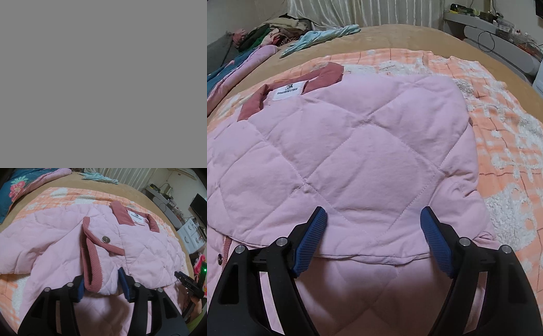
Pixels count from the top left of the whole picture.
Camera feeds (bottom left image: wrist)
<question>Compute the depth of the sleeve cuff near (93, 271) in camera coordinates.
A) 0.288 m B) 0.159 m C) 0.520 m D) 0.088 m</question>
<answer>D</answer>
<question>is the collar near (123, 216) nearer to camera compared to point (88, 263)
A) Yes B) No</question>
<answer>B</answer>
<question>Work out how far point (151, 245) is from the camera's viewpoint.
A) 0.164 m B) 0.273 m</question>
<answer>A</answer>
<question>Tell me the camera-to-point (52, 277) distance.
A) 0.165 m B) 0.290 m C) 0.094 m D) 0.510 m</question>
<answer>C</answer>
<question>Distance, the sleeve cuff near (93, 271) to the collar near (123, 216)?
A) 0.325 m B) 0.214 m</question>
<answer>B</answer>
